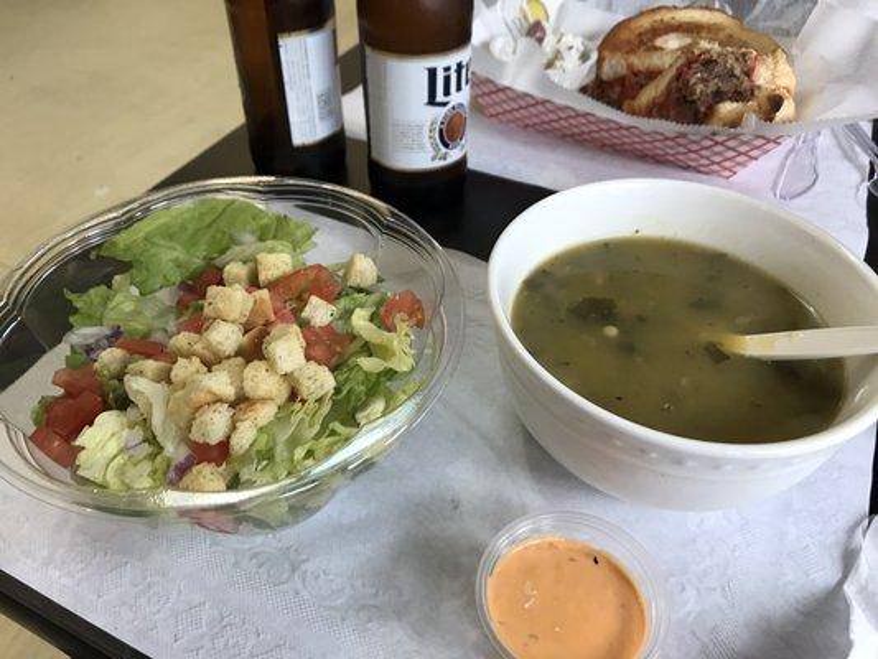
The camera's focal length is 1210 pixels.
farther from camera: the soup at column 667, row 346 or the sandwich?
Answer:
The sandwich
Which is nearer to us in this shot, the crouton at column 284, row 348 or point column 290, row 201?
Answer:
The crouton at column 284, row 348
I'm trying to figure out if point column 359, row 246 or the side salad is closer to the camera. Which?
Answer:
The side salad
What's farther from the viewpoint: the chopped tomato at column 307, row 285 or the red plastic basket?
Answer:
The red plastic basket
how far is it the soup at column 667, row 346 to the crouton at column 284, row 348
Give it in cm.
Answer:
16.4 centimeters
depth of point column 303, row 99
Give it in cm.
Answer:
66.4 centimeters
